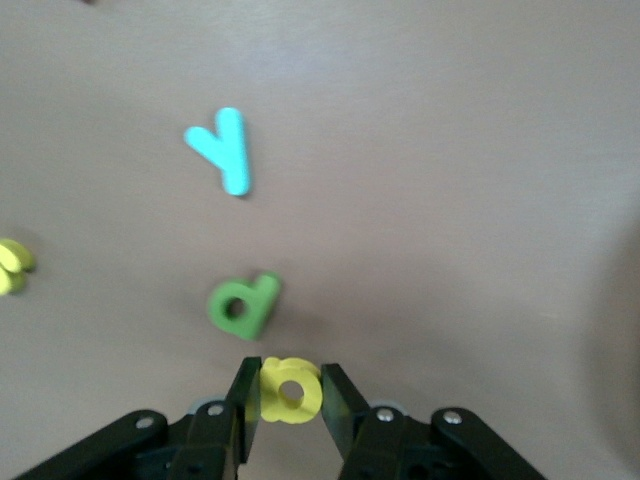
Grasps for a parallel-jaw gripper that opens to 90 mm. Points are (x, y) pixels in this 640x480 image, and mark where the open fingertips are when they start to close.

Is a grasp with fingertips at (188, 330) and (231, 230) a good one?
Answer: No

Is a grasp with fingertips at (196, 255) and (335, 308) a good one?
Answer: No

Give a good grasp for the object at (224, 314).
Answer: [[175, 272], [310, 329]]

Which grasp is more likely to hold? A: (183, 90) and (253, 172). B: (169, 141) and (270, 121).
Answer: B

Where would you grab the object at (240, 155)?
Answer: [[213, 211], [243, 83]]

